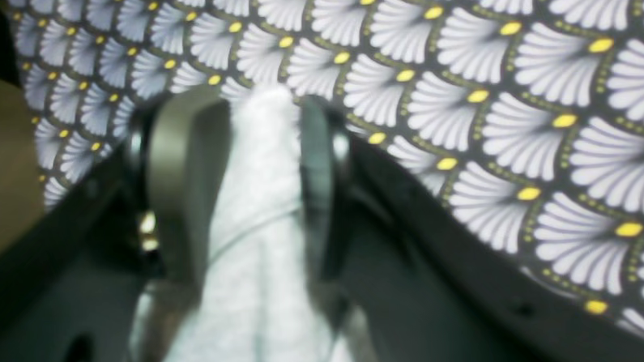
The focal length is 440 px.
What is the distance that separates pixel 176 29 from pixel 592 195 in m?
0.186

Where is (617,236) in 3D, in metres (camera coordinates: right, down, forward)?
(0.090, 0.017, 0.154)

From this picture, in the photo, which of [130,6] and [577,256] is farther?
[130,6]

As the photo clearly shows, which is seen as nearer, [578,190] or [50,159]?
[578,190]

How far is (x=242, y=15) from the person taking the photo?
203 mm

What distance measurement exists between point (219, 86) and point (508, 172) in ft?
0.412

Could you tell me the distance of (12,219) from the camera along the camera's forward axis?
131.9 cm

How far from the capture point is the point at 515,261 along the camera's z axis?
162 mm

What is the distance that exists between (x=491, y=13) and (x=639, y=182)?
0.074 meters

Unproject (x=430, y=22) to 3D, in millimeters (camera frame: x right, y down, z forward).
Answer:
(41, -62, 178)

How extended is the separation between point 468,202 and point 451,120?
0.030 m

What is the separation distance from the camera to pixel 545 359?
0.053 meters

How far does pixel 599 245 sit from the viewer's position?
156 millimetres

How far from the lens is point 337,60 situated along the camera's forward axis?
7.40 inches

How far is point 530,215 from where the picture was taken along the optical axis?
6.38 inches

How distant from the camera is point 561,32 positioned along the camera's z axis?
0.541ft

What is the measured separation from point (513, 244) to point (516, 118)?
0.043m

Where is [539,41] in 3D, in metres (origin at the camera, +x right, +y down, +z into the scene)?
(0.075, -0.049, 0.167)

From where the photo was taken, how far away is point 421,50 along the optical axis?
178mm

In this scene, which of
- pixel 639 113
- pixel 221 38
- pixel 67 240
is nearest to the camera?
pixel 67 240

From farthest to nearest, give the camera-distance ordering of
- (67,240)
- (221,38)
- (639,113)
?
(221,38), (639,113), (67,240)

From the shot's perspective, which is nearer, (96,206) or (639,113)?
(96,206)

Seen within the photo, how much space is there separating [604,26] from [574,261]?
7.8 centimetres
